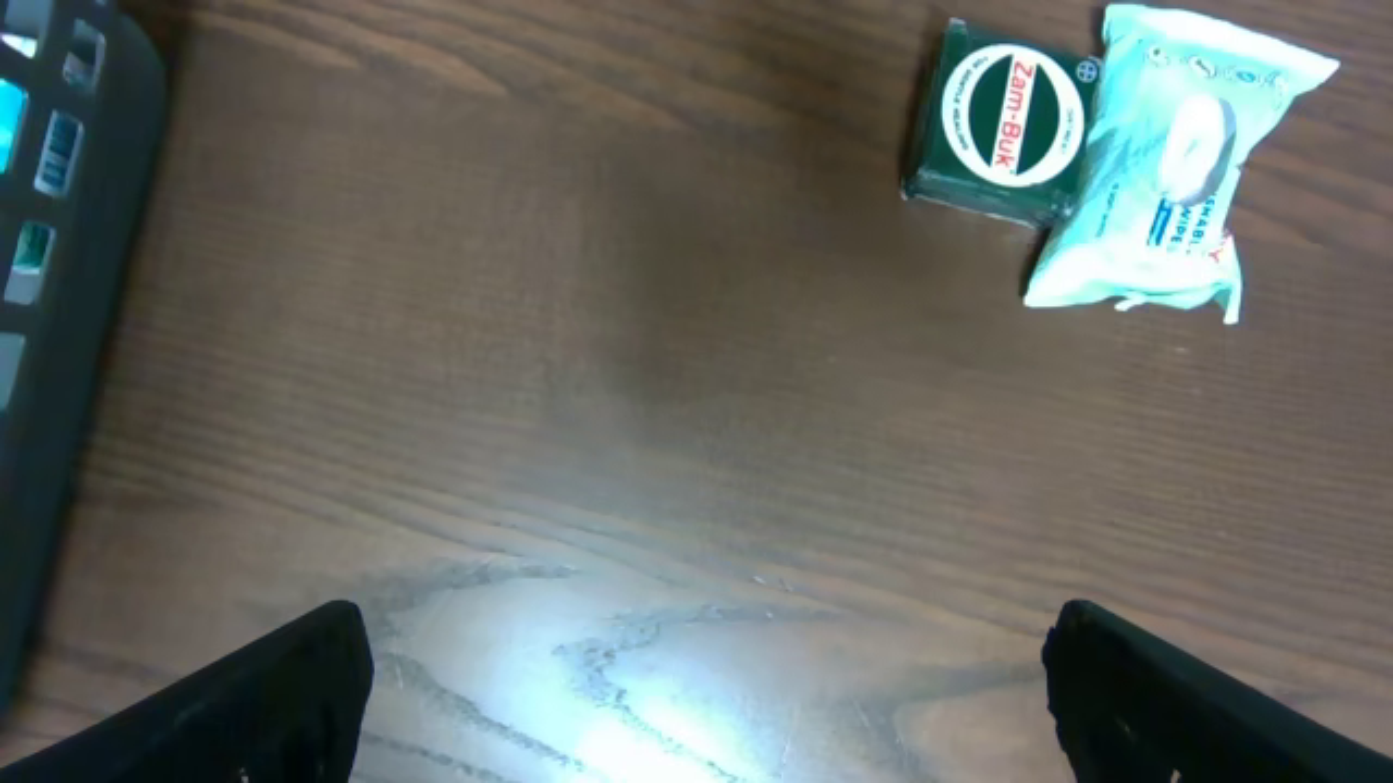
Q: Need depth of the black barcode at column 66, row 129 from the camera. No need to be exact.
A: 9 inches
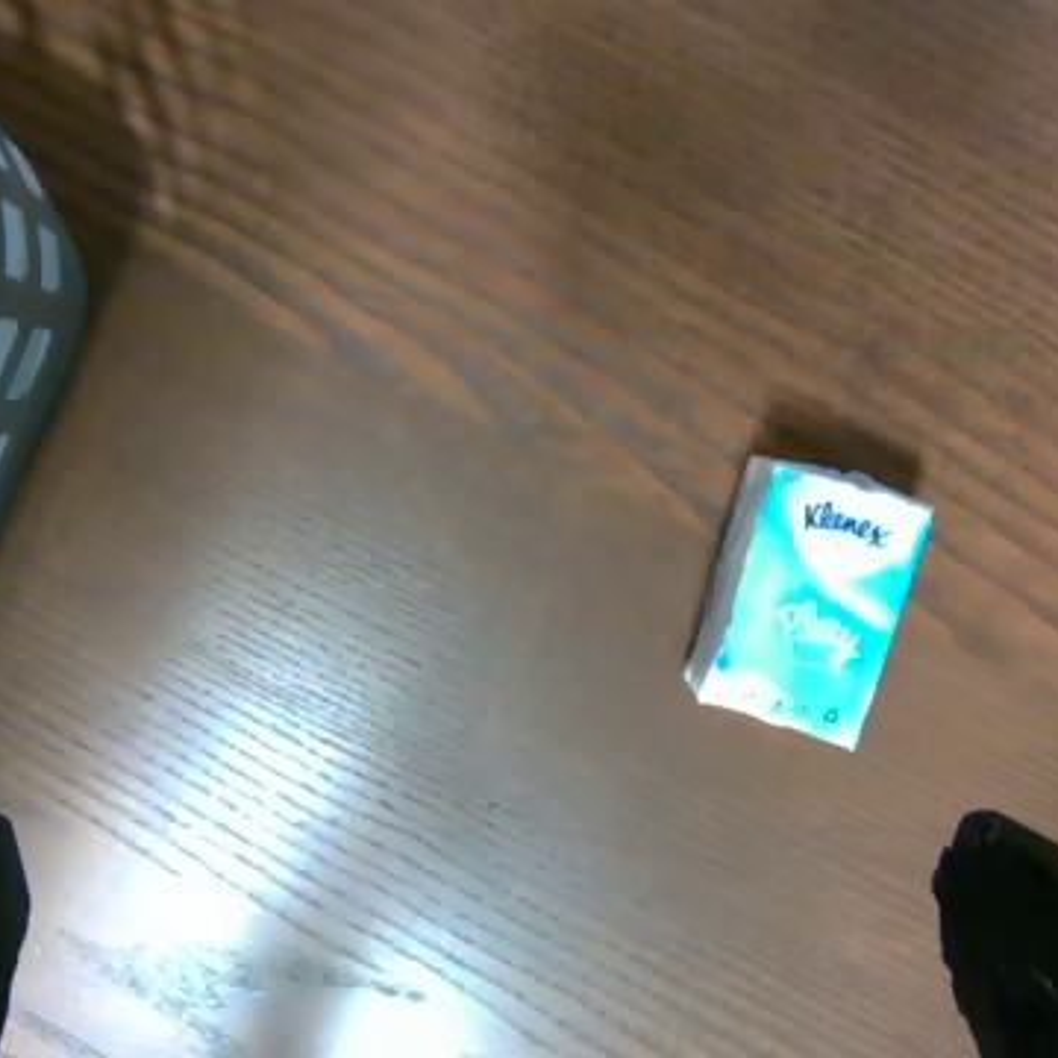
Q: Need depth of the teal tissue packet from the camera. No need to be exact.
A: 11 inches
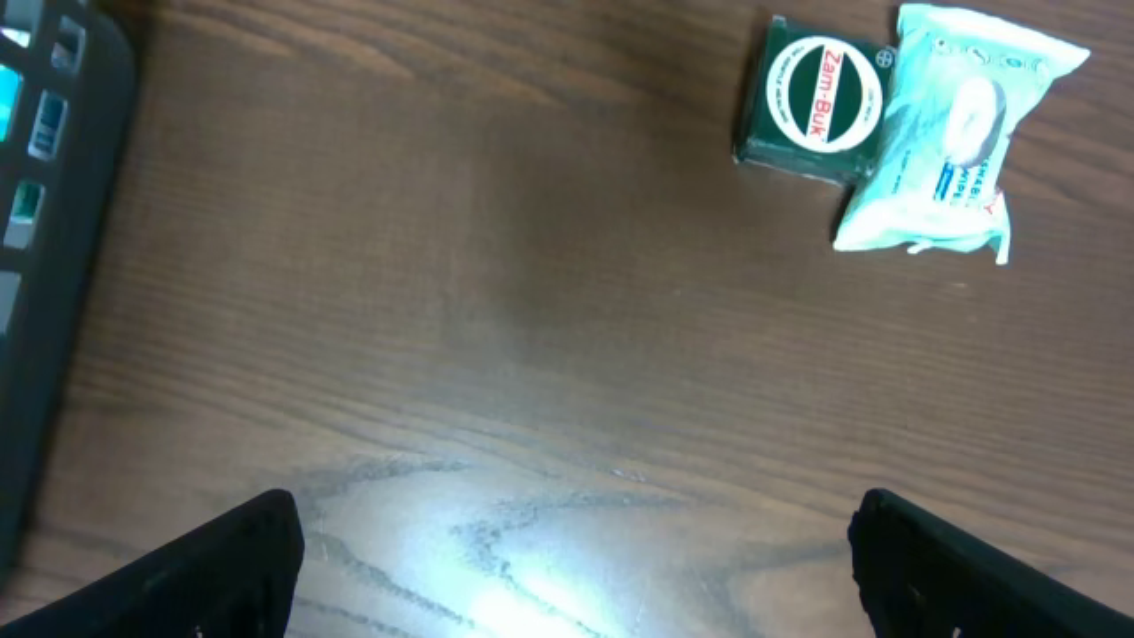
Q: Need depth of the dark green box from the camera. No need to be exact.
A: 10 inches
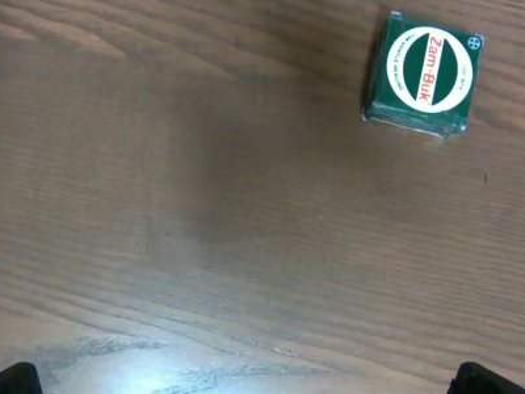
Q: Need depth of the dark green box from the camera. No need to be exact.
A: 10 inches
